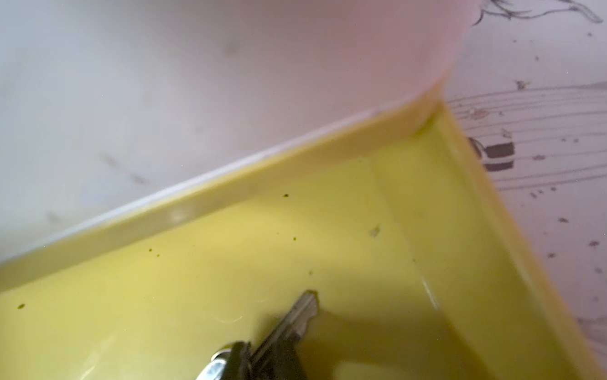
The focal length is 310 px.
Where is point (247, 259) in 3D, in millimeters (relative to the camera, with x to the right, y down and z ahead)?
(-21, 23, 110)

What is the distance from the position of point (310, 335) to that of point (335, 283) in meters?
0.02

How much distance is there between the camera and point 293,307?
105 millimetres

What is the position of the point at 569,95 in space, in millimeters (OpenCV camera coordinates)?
(93, -31, 123)

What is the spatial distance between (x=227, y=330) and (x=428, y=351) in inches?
2.53

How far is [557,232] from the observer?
0.359 feet

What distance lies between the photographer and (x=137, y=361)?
0.10 meters

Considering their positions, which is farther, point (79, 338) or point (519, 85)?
point (519, 85)

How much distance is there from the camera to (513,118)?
12.2cm

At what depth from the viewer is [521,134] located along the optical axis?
0.12 m

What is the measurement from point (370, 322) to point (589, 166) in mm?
86

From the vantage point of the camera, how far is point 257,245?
4.40 inches

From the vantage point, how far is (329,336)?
0.338 ft

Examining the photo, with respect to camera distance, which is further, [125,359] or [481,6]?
[481,6]

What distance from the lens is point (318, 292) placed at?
0.11 m

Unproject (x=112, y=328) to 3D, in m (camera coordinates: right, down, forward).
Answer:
(-0.070, 0.047, 0.105)

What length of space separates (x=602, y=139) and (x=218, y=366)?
146 millimetres

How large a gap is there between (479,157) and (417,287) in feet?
0.16

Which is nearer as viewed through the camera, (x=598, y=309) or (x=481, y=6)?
(x=598, y=309)

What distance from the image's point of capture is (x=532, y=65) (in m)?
0.13

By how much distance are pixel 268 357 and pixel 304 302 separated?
0.79 inches
